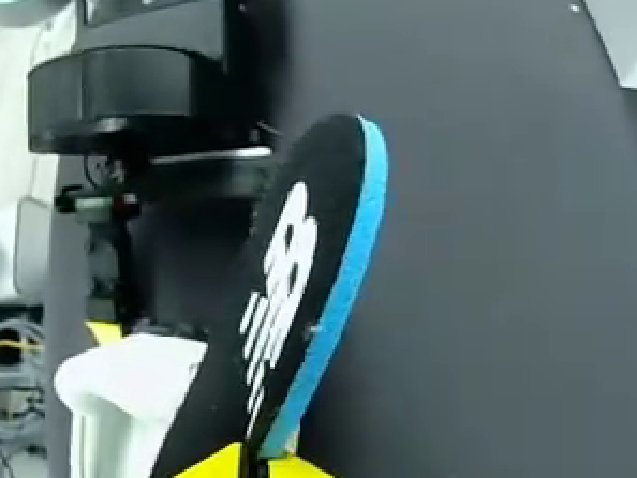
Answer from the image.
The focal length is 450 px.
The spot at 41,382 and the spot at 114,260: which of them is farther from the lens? spot at 41,382
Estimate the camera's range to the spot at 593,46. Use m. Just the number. 0.250
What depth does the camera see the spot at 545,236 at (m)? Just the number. 0.228
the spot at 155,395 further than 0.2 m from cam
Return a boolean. false
